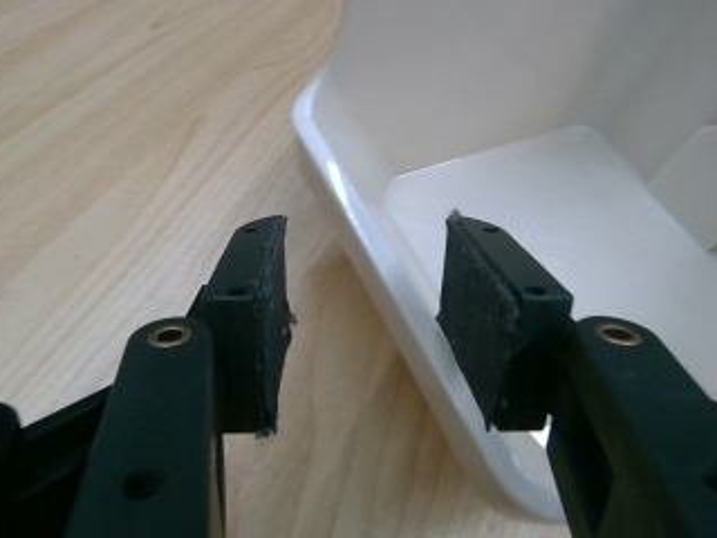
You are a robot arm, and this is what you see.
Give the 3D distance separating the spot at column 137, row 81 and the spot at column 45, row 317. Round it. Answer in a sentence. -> That's roughly 5 inches.
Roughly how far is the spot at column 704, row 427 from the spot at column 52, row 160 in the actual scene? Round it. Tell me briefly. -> Looks like 9 inches.
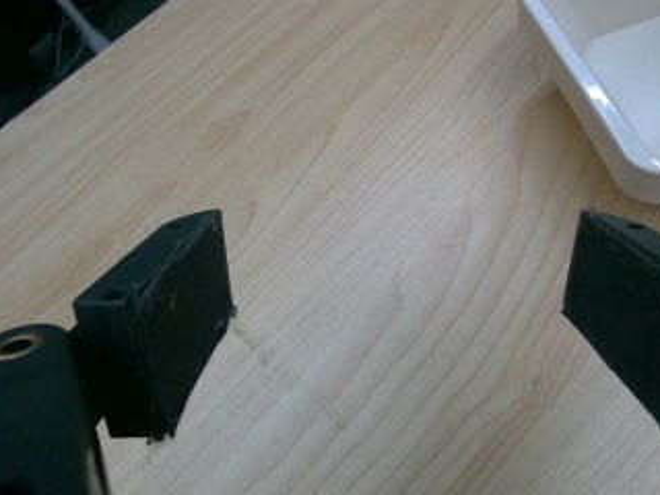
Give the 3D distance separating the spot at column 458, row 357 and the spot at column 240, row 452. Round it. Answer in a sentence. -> That's roughly 4 inches.
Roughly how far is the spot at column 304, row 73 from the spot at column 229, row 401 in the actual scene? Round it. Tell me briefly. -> Looks like 8 inches.
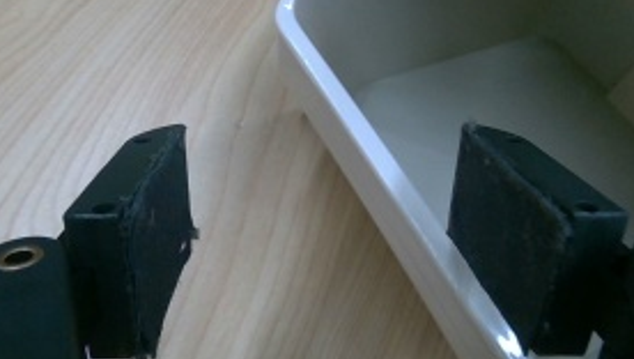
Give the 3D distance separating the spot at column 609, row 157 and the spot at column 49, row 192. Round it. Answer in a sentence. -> That's roughly 9 inches.
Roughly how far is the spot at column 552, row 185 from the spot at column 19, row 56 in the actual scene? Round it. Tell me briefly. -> Looks like 9 inches.
